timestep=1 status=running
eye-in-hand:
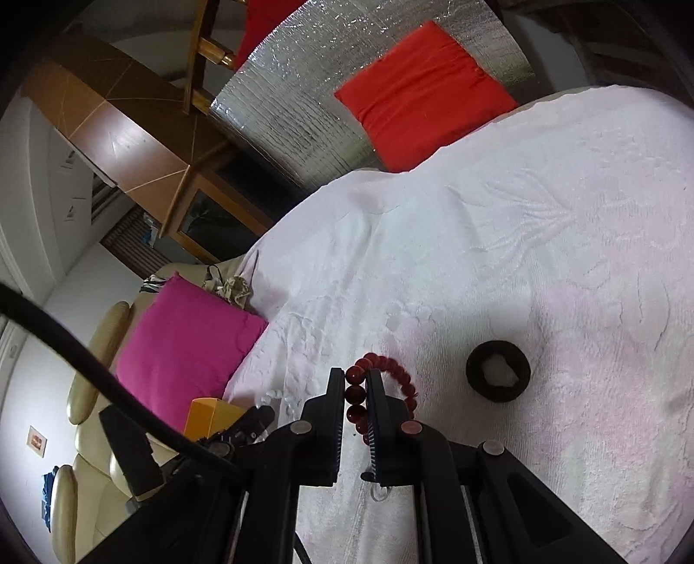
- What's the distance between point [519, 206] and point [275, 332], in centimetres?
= 44.8
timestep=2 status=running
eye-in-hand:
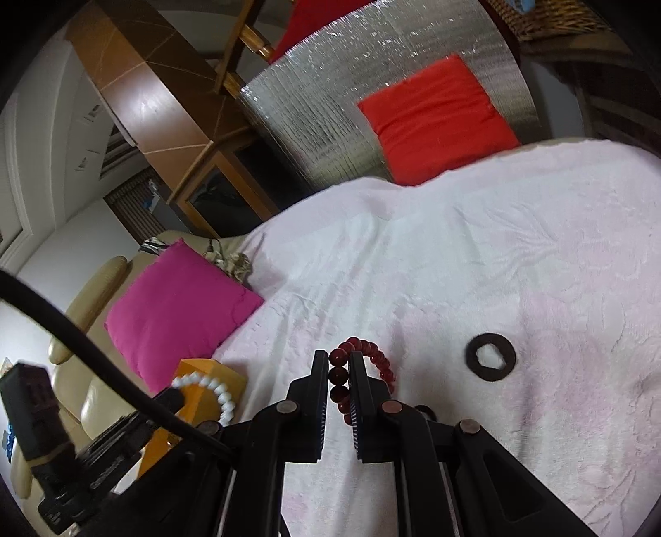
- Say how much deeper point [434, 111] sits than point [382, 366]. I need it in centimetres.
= 38.9
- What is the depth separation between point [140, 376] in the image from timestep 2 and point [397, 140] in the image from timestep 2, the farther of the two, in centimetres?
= 15.8
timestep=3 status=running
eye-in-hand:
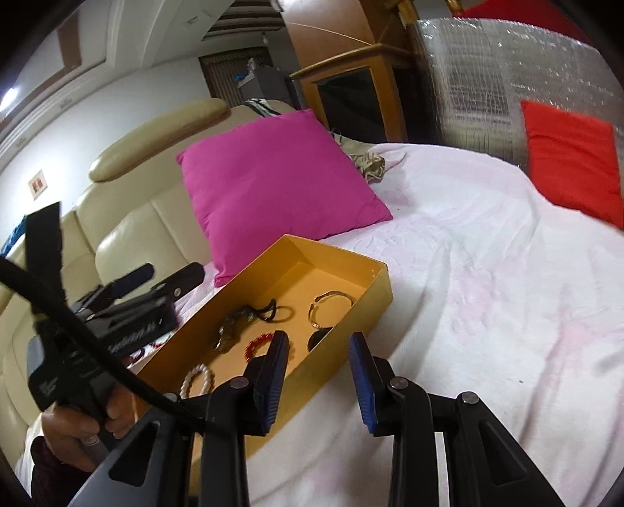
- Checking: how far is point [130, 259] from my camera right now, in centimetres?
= 43.9
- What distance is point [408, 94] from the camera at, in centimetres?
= 65.8
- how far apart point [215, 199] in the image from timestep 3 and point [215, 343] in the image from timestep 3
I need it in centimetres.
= 26.4
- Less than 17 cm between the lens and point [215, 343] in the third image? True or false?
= False.
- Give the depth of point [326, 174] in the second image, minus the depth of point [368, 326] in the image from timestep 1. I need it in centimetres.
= 66.4
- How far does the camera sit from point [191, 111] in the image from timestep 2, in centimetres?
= 66.0
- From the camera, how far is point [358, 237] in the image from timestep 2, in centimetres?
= 48.0
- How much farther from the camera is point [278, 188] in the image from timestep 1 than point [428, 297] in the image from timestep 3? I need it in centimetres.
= 66.2
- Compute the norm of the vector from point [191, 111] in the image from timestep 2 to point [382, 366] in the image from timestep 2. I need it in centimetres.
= 104.9
